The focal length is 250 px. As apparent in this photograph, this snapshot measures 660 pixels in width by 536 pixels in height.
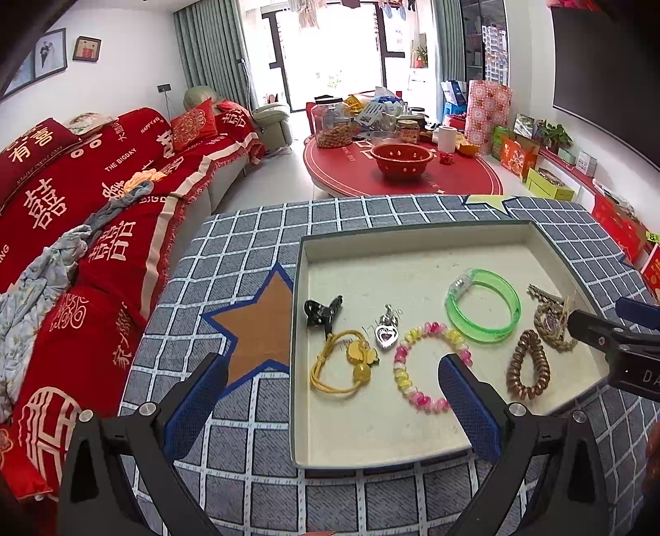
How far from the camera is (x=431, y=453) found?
134 millimetres

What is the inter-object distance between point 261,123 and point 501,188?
6.634ft

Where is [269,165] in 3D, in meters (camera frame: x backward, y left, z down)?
(-2.087, 0.571, -1.062)

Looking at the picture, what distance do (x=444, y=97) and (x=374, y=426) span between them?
3448 millimetres

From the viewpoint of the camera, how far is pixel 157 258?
75.4 centimetres

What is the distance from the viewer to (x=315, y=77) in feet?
10.756

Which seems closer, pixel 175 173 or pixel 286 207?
pixel 286 207

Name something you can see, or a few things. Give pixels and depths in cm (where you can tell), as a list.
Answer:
- silver heart pendant (386, 332): 20.1 cm
- brown spiral hair tie (528, 364)
- pink-and-yellow beaded bracelet (424, 367)
- cream felt floor (371, 425): 15.6 cm
- grey checked cloth-covered table (248, 230): 34.9 cm
- translucent green plastic bangle (482, 305)

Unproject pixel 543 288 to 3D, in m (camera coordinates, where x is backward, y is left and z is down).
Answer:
(-0.212, -0.234, 0.007)

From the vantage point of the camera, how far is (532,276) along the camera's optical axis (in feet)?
0.739

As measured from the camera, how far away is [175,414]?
0.200ft

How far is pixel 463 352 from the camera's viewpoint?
17.4 centimetres

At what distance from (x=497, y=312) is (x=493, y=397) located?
6.50 inches

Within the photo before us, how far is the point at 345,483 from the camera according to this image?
13.0 cm

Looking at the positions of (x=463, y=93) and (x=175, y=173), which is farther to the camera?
(x=463, y=93)

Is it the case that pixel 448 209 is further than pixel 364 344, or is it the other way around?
pixel 448 209

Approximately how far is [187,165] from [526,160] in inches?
94.59

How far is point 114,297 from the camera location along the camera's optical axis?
21.46 inches
